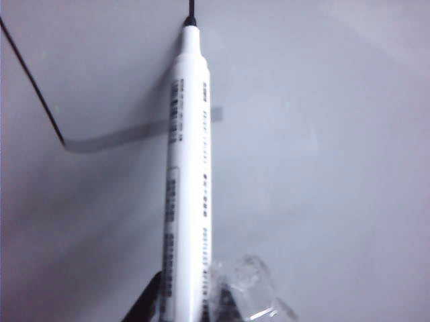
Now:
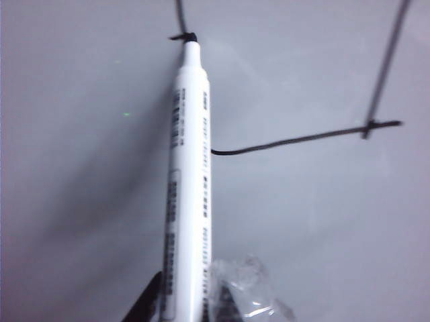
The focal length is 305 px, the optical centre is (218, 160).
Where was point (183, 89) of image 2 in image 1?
moved
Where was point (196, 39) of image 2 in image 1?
moved
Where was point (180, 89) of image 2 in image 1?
moved
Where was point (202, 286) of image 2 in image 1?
moved
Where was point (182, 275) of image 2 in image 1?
moved
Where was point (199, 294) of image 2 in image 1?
moved
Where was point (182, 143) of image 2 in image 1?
moved
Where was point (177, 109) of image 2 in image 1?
moved
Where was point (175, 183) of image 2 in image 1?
moved
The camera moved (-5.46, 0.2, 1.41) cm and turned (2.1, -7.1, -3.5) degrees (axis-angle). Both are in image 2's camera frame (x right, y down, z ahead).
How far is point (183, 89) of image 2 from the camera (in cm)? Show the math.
Match in image 1: it moved, so can't triangulate
Depth ≈ 11.0 cm
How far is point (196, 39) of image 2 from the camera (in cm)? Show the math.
Match in image 1: it moved, so can't triangulate
Depth ≈ 13.1 cm
